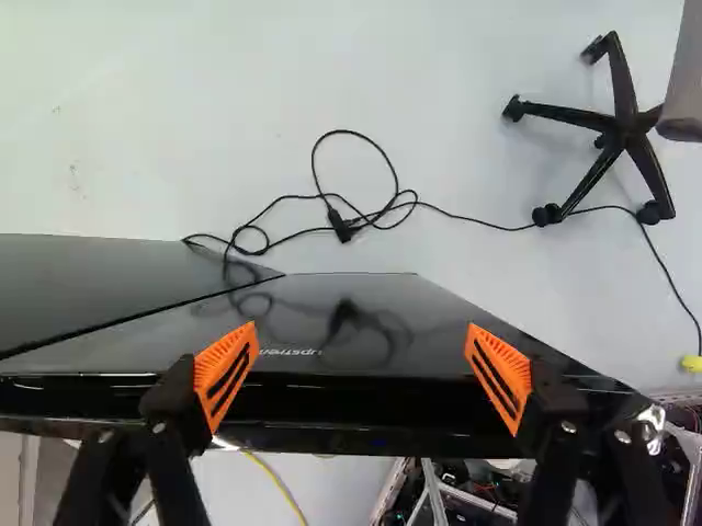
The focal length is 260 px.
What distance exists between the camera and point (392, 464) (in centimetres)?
98.1

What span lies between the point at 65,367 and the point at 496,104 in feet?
3.874

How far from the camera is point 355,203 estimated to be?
0.936 m

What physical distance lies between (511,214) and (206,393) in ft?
3.385

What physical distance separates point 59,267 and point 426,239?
0.896 metres

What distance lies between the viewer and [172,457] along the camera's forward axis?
0.303 ft

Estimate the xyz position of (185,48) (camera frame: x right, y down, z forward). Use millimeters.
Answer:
(-631, -813, 918)

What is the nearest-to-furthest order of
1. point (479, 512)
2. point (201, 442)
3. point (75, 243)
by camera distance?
point (201, 442)
point (75, 243)
point (479, 512)

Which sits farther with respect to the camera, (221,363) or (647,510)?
(221,363)

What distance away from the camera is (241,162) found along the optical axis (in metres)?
0.940

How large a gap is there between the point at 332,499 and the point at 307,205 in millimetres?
1127

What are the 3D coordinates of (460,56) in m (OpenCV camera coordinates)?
(0.339, -0.745, 0.884)

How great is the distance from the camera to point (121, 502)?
0.093m

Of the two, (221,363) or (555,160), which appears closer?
(221,363)

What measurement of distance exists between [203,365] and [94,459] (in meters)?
0.050

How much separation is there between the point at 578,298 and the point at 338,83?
44.88 inches

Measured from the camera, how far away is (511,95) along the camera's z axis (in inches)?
34.89

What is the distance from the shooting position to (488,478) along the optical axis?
898 mm

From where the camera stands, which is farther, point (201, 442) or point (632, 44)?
point (632, 44)

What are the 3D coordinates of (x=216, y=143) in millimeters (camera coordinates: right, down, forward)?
(-521, -473, 938)

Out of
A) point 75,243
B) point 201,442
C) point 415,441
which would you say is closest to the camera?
point 201,442

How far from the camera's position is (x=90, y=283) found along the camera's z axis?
38.2 cm

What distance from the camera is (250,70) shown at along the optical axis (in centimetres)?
91.5
